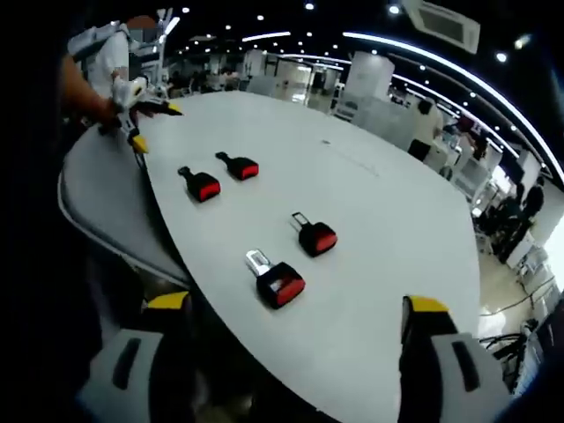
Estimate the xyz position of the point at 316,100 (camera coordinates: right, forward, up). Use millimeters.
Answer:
(789, 4369, 3149)

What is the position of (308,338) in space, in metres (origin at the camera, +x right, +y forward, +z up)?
(0.025, 0.190, -0.150)

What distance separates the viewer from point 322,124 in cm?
93.5

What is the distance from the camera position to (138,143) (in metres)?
0.27

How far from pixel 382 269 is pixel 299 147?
467 mm

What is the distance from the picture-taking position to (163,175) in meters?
0.37

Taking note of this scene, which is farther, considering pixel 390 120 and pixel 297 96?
pixel 297 96

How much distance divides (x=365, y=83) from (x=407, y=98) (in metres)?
1.34

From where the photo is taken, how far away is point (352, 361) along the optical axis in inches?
6.64

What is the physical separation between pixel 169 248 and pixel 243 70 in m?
5.42

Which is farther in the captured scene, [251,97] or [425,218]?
[251,97]

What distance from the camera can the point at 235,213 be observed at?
32.3cm

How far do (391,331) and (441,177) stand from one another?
105.6cm

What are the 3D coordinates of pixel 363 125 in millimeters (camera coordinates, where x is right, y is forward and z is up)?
(517, 1095, 618)

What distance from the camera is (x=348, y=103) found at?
2505 millimetres

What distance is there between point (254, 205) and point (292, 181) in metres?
0.13

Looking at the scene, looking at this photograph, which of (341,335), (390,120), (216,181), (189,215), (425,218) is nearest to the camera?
(341,335)

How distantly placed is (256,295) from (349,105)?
3129 millimetres

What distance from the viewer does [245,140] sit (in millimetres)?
578

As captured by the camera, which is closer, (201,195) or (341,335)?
(341,335)

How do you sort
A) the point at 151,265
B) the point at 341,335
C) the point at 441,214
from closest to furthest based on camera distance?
the point at 151,265
the point at 341,335
the point at 441,214

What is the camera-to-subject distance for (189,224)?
0.940ft

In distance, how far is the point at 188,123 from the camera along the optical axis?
674 mm
